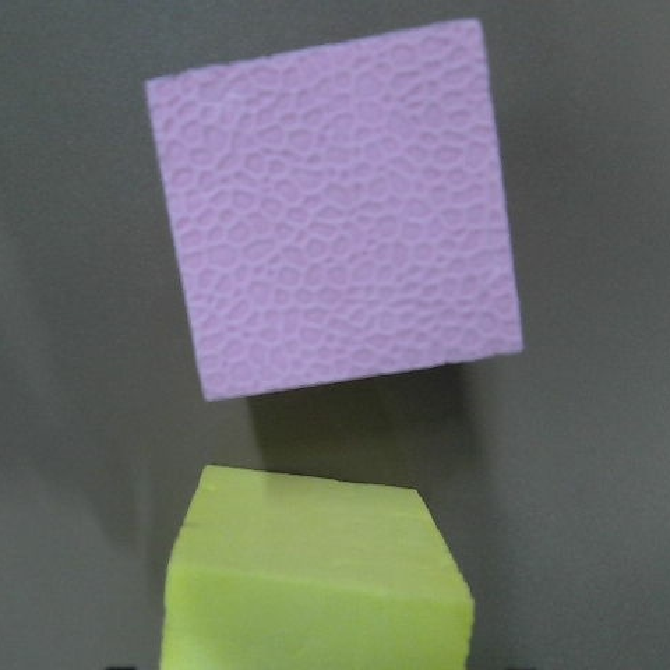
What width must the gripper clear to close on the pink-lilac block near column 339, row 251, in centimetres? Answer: roughly 6.1 cm
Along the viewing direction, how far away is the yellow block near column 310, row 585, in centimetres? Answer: Approximately 12.8 cm.
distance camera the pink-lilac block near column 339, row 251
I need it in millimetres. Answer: The depth is 120 mm.
